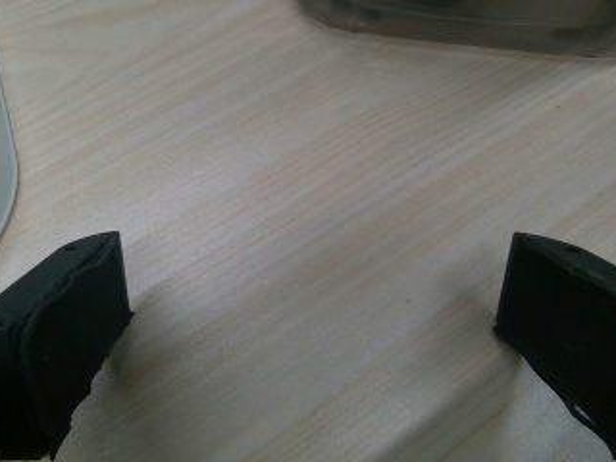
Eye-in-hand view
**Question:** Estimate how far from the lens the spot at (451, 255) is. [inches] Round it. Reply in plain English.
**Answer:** From the viewpoint of this photo, the spot at (451, 255) is 4 inches away.

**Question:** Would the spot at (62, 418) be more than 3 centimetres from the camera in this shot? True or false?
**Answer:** True.

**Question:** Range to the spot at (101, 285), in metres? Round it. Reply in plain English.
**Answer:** The z-distance from the camera to the spot at (101, 285) is 0.07 metres.

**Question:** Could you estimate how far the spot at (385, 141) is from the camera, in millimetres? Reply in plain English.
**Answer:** Along the camera's viewing axis, the spot at (385, 141) is 128 millimetres out.

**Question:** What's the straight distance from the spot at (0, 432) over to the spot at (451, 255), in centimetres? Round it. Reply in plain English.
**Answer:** The Euclidean distance from the spot at (0, 432) to the spot at (451, 255) measures 10 centimetres.

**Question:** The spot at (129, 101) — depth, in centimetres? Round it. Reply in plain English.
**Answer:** The range from the camera to the spot at (129, 101) is 13 centimetres.

